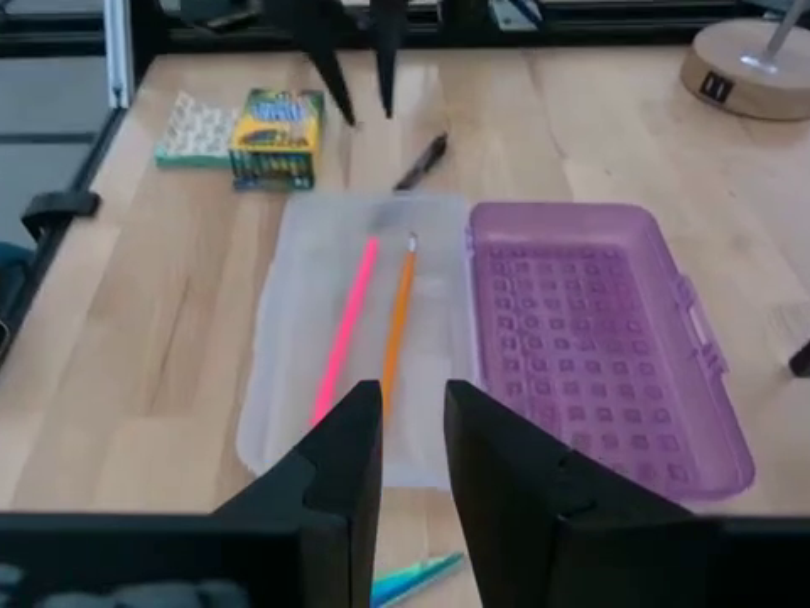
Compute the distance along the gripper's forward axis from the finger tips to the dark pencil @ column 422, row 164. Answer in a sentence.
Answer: Only counting the approach direction, the dark pencil @ column 422, row 164 is forward of the fingertip plane by 15.7 in.
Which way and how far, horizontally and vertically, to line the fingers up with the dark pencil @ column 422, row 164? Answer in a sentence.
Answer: Along its own axes, the gripper should go toward the dark pencil @ column 422, row 164 by 1.8 in to the right and 0.1 in up.
